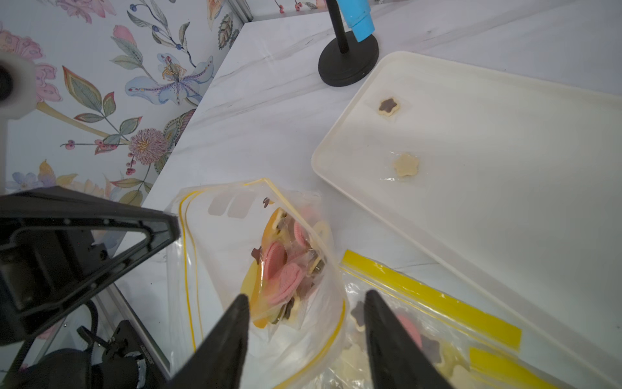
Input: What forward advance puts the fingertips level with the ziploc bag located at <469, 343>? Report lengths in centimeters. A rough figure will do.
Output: 7 cm
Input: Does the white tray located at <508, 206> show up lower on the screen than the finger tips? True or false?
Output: false
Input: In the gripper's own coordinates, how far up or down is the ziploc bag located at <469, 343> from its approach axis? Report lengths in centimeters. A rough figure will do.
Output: down 14 cm
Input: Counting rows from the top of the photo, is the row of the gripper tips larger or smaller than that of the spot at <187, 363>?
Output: smaller
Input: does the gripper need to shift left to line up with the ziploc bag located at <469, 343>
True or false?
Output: false
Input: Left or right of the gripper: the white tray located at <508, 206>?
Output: right
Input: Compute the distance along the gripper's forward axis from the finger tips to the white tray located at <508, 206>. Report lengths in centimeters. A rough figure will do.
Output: 14 cm
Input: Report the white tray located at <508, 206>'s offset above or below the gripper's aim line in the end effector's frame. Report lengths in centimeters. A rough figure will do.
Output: down 3 cm
